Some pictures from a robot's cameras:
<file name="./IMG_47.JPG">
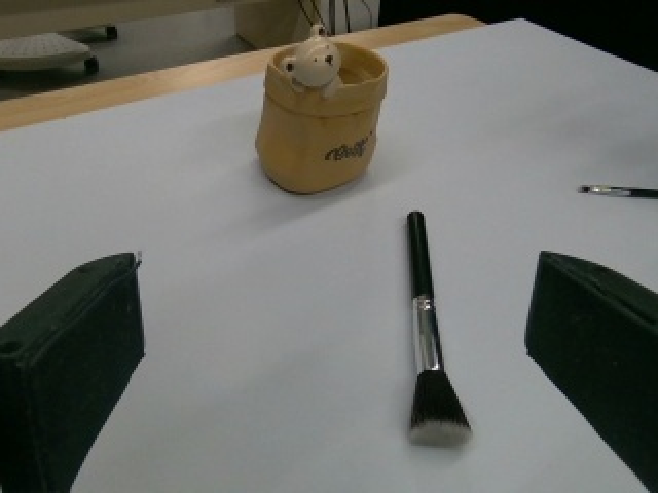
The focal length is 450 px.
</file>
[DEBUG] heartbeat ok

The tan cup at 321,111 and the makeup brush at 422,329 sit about 0.137 m from each other.
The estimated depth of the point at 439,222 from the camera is 0.305 m.
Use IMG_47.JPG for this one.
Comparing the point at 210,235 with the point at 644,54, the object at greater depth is the point at 644,54.
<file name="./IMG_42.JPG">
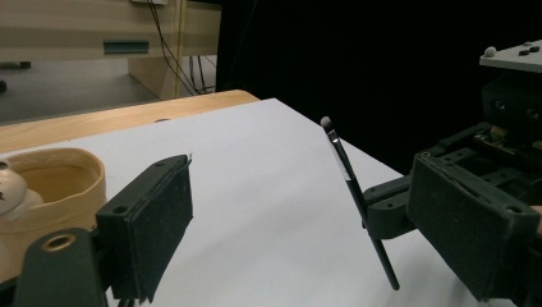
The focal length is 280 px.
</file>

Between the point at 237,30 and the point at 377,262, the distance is 1.334 m.
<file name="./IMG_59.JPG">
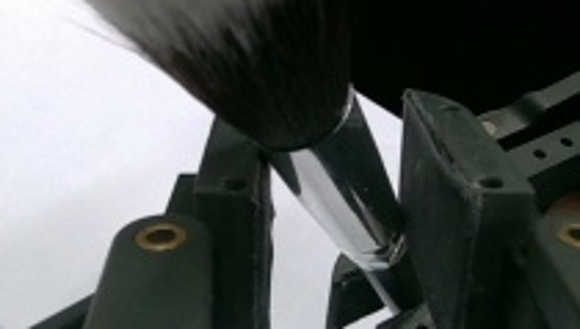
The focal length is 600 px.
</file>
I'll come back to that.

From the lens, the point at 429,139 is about 0.092 m away.
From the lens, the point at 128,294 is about 0.064 m away.
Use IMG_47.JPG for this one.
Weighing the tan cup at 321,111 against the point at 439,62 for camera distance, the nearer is the tan cup at 321,111.
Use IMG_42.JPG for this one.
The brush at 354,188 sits 0.147 m from the camera.
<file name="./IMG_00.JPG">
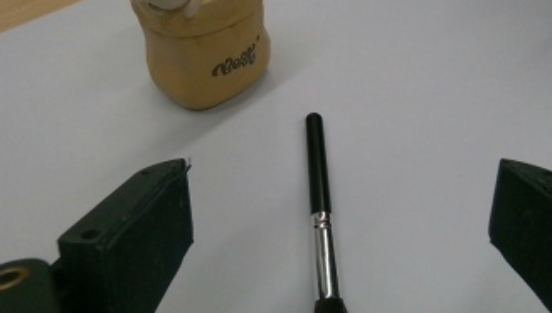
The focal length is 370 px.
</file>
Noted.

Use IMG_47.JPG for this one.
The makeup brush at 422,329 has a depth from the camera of 0.230 m.
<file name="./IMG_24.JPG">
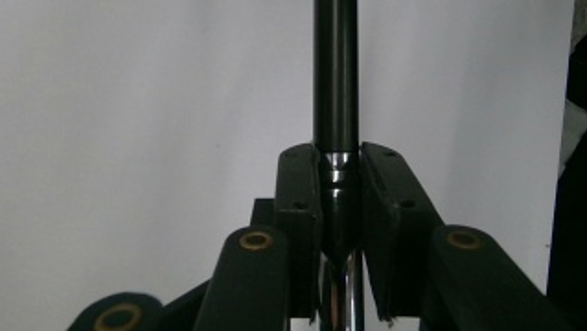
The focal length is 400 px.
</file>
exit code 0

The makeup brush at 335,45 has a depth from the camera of 0.089 m.
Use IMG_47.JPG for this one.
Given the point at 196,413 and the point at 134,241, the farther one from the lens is the point at 134,241.
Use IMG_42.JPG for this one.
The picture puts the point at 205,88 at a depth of 1.903 m.
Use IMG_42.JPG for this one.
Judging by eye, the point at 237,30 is 1.381 m from the camera.
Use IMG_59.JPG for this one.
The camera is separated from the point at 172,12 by 0.068 m.
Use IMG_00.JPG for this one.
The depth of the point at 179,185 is 0.090 m.
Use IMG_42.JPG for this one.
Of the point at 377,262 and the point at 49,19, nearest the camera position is the point at 377,262.
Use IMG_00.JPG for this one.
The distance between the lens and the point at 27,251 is 0.205 m.
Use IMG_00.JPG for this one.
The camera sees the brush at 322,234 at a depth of 0.192 m.
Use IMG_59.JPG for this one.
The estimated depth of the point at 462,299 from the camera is 0.083 m.
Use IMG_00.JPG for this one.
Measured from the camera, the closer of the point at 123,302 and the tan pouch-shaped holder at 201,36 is the point at 123,302.
